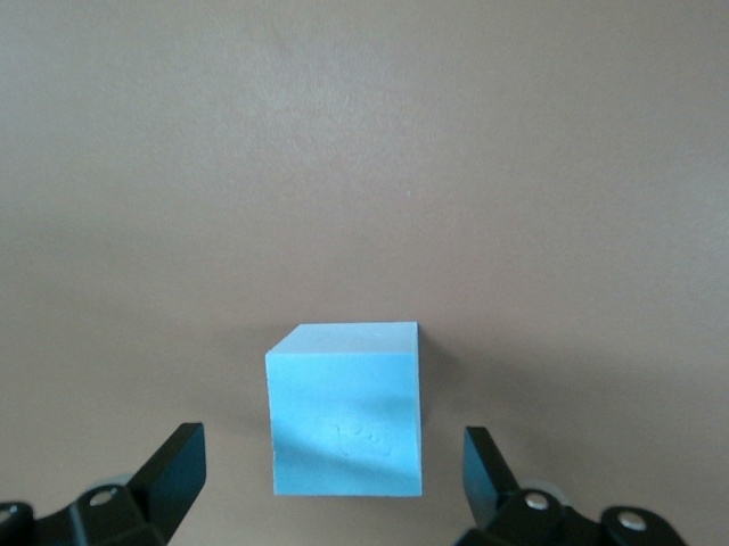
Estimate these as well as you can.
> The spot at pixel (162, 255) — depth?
approx. 9.3 inches
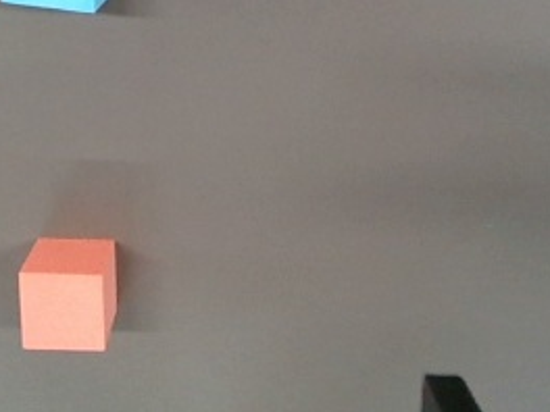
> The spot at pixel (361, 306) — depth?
approx. 26.5 inches
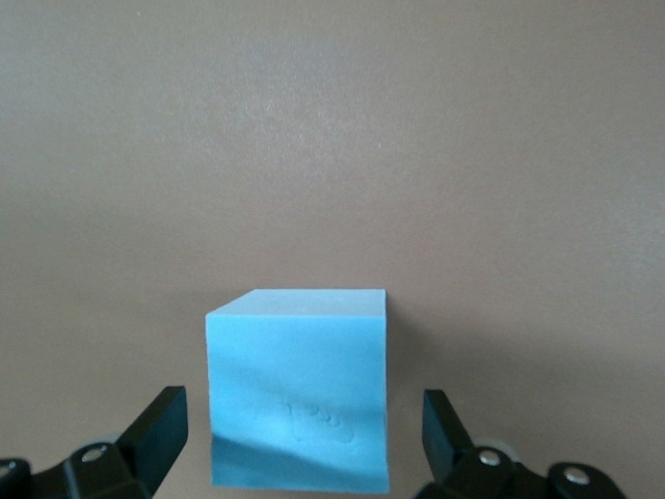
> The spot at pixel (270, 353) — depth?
approx. 4.9 inches
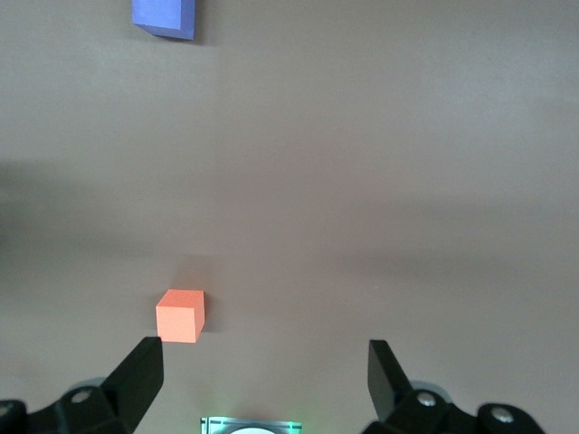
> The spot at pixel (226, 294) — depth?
approx. 23.7 inches
